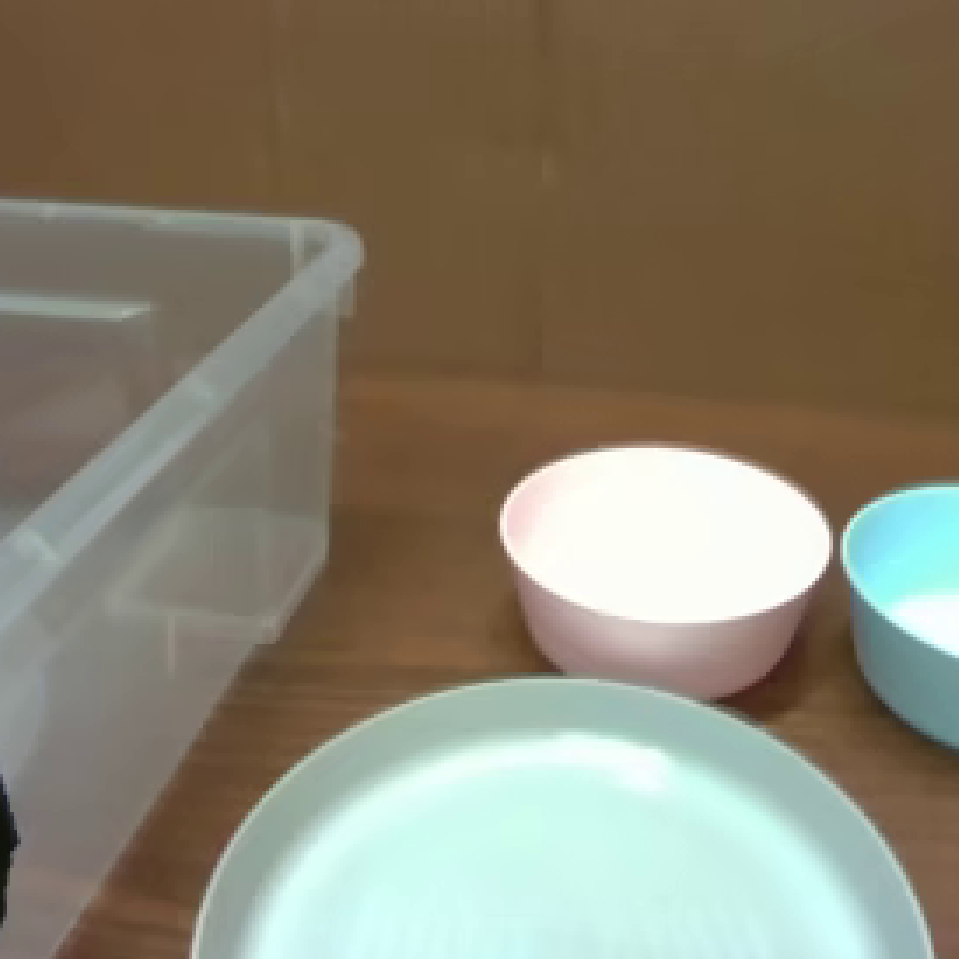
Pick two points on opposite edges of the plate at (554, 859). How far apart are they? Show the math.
Physical span ≈ 18.6 cm
Edges: (225, 857), (894, 857)
Span in pixels = 894 - 225 = 669 px
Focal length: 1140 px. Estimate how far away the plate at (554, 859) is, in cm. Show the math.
Depth = focal length * physical span / span in pixels = 1140 * 18.6 / 669 = 31.7 cm
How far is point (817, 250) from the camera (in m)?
0.589
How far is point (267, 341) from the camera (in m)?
0.339
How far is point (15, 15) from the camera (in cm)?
61.2
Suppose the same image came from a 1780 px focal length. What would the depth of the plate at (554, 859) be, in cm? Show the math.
Depth = focal length * physical span / span in pixels = 1780 * 18.6 / 669 = 49.5 cm
